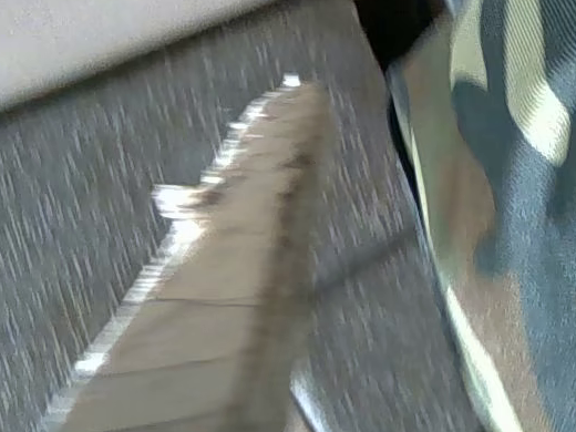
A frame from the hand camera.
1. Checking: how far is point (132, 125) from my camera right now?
65.9 cm
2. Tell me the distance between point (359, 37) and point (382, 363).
31.7 cm
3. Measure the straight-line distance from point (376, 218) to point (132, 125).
23.0 cm
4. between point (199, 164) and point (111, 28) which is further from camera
Point (199, 164)
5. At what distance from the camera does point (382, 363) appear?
71.4 cm
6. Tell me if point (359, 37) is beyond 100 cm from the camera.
No
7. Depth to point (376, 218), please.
66.9 cm
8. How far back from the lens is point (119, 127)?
65.9 cm
